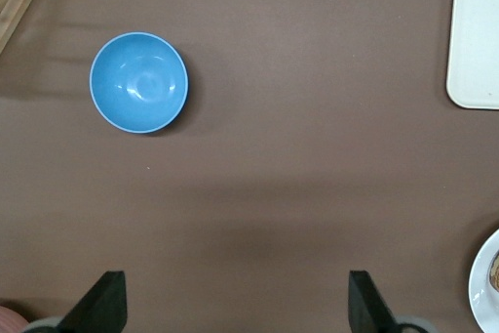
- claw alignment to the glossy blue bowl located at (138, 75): left 17 cm, up 12 cm
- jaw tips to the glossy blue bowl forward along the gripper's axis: 39 cm
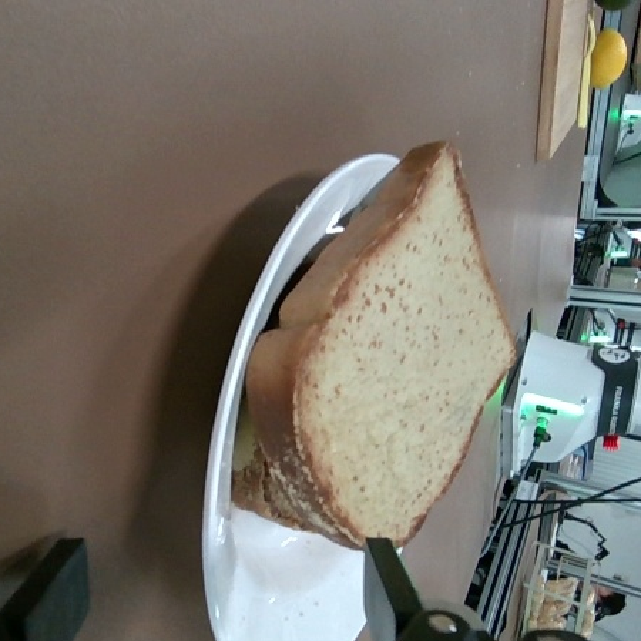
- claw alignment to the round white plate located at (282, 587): right 2 cm, down 4 cm
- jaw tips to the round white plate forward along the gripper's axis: 6 cm
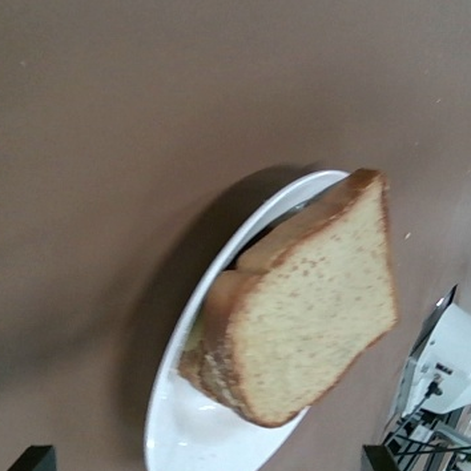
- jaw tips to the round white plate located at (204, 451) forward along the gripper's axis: 15 cm
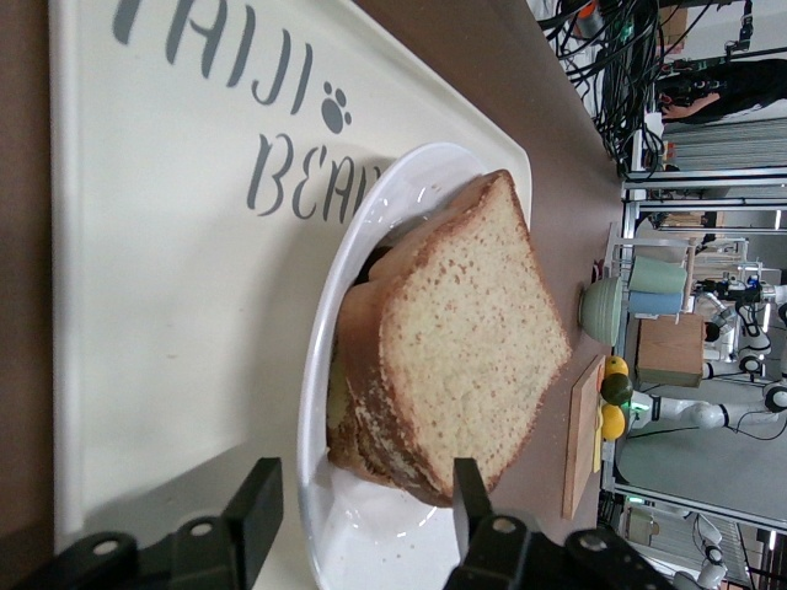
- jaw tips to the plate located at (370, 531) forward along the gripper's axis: 6 cm
